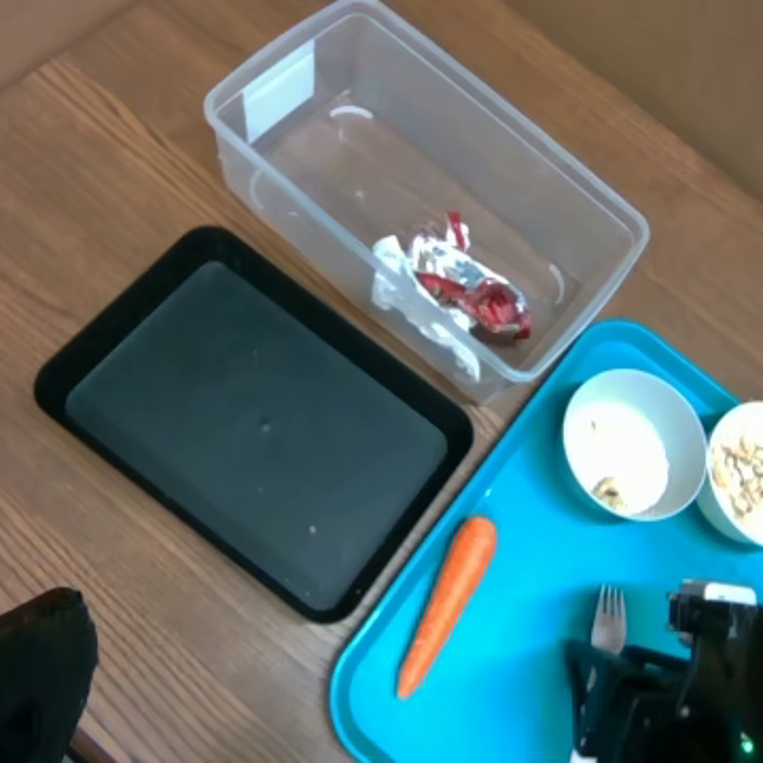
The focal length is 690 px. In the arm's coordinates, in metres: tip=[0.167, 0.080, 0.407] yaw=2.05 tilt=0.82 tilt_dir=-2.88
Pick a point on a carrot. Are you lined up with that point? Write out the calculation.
Carrot: at (473, 541)
Going straight down, the gripper lands at: (281, 627)
Gap right in the picture: about 0.130 m
Gap up in the picture: about 0.060 m
Picture right, in the arm's axes = (cos(yaw), sin(yaw)) = (cos(2.05), sin(2.05)) = (-0.461, 0.887)
Picture up, in the arm's axes = (-sin(yaw), cos(yaw)) = (-0.887, -0.461)
Move = gap right * picture right + gap up * picture up = 0.130 * (-0.461, 0.887) + 0.060 * (-0.887, -0.461) = (-0.113, 0.088) m
New position = tip + move = (0.167, 0.080) + (-0.113, 0.088) = (0.054, 0.168) m
Distance to move = sqrt((-0.113)^2 + 0.088^2) = 0.143 m
Lined up (within 0.02 m)? 0.143 >= 0.02, so no
